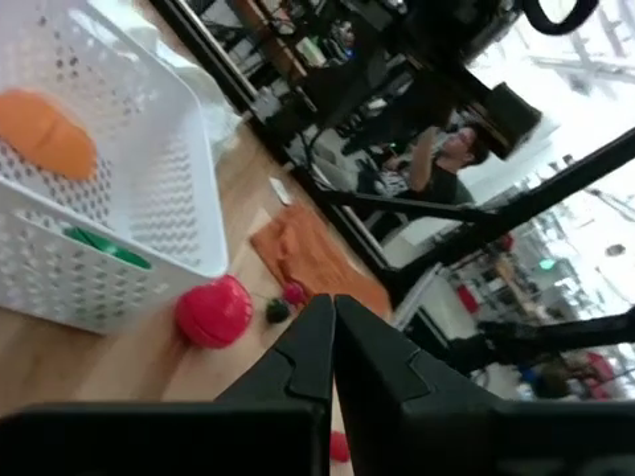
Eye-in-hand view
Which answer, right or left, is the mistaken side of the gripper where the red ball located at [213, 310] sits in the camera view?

Right.

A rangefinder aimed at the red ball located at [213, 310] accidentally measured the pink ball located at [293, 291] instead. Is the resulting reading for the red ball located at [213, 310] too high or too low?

Too high.

